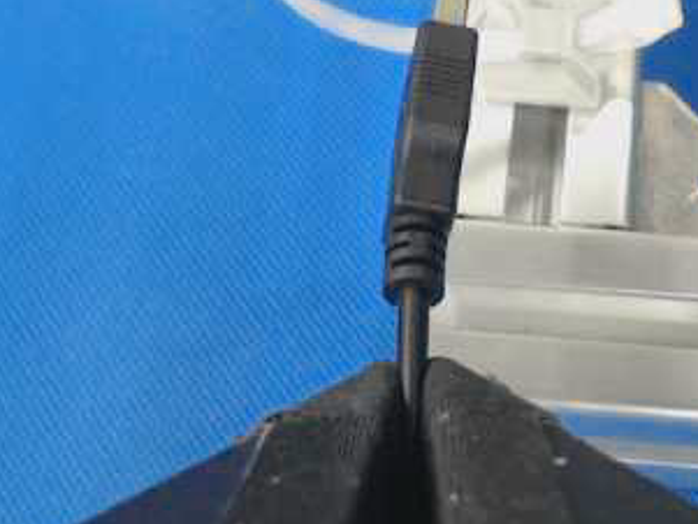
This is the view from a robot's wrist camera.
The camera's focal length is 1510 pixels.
The surface at column 156, row 258 and the surface at column 615, row 277 differ in depth, and the closer of them is the surface at column 615, row 277.
From where the picture was taken, the surface at column 272, row 45 is about 275 mm away.
Taking depth into account, the surface at column 223, row 270 and the surface at column 304, row 175 are 22 mm apart.
Taking depth into account, the surface at column 615, row 277 and the surface at column 156, row 258 are 81 mm apart.
In this image, the depth of the surface at column 244, row 339 is roughly 247 mm.
A string stretched from the surface at column 272, row 45 to the surface at column 244, row 339 would measure 59 mm.
From the lens, the surface at column 223, row 270 is about 254 mm away.
